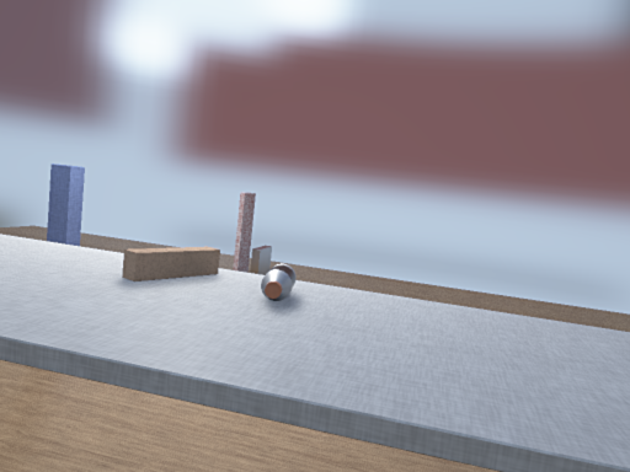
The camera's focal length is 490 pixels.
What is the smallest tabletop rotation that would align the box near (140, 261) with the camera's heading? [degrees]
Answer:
38 degrees
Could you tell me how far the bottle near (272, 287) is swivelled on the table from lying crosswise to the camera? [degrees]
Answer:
86 degrees
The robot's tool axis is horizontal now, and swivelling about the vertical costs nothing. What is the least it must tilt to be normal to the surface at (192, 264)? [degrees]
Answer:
0 degrees
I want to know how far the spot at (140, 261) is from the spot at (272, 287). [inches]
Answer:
10.9 inches
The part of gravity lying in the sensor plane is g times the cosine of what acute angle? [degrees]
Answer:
6 degrees
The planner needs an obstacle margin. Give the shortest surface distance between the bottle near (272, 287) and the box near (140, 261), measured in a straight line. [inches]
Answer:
6.3 inches
